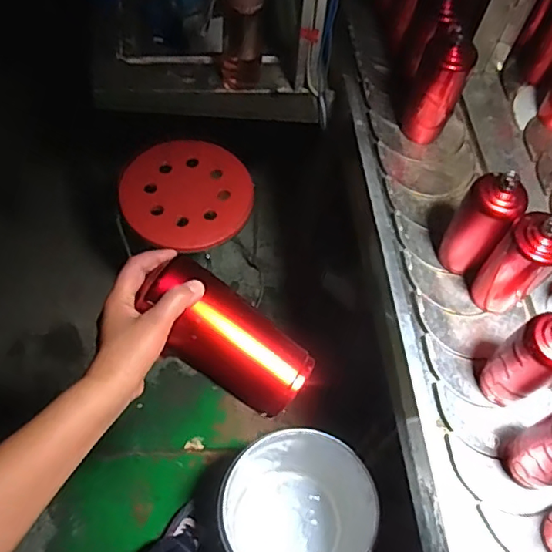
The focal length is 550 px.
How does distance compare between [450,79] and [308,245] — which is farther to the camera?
[308,245]

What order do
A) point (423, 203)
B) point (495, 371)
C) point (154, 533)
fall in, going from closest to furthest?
point (495, 371), point (423, 203), point (154, 533)

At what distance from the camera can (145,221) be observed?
4.141 feet

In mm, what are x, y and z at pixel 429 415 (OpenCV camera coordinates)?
(226, 207, 797)

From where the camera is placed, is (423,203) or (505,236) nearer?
(505,236)

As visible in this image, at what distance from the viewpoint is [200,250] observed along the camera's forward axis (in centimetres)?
126.0

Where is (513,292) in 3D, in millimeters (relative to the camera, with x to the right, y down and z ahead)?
(358, 28, 840)

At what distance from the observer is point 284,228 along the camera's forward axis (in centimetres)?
168.4

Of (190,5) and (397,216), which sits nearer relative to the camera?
(397,216)

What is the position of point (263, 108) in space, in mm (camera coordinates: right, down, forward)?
(-26, -329, 1153)

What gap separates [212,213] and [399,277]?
1.754 ft

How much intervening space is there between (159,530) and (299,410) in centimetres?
51.3

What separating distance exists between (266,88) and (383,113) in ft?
0.773

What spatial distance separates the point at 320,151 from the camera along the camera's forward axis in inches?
61.97

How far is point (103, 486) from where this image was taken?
135.4 centimetres

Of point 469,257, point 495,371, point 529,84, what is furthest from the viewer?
point 529,84

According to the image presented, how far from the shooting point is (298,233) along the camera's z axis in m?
1.682

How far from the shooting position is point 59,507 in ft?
4.296

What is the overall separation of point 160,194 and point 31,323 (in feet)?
2.637

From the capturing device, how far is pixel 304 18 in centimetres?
99.9

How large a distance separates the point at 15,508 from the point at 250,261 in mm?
1331

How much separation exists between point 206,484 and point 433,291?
2.462 ft

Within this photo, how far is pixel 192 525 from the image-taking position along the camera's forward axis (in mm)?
1260
